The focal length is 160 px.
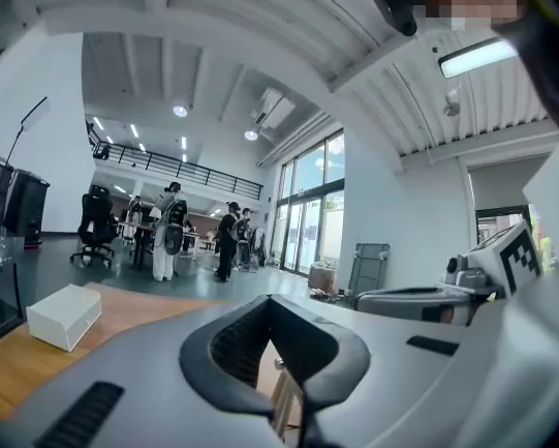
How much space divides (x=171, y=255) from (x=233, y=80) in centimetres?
586.0

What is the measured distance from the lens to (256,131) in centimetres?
579.6

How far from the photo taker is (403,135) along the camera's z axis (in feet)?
6.10

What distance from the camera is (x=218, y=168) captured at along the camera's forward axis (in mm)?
6414

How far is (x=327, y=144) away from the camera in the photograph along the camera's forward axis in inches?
185.12

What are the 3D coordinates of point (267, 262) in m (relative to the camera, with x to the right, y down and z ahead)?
(-0.451, 1.428, 5.689)

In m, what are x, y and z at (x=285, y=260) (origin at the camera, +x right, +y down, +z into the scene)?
(0.228, 1.293, 5.488)

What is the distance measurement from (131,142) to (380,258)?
9.66 metres

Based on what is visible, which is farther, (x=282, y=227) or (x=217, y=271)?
(x=282, y=227)

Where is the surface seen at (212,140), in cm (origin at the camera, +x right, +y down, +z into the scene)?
(-297.6, -377.7, 608.5)

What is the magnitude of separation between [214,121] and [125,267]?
675.3 cm

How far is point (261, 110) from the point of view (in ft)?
14.75

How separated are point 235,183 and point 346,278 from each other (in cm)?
576.7

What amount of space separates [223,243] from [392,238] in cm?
308.8

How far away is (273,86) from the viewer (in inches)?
163.29

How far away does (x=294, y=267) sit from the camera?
495.1cm

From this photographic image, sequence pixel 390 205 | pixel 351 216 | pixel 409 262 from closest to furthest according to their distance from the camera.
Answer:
1. pixel 409 262
2. pixel 390 205
3. pixel 351 216

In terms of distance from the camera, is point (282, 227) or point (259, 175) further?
point (259, 175)

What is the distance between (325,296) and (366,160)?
2.99 meters

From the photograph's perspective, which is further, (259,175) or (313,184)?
(259,175)

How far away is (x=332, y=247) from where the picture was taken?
4.00 metres

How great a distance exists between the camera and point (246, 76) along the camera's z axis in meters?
3.84

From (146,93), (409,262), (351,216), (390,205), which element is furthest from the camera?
(146,93)
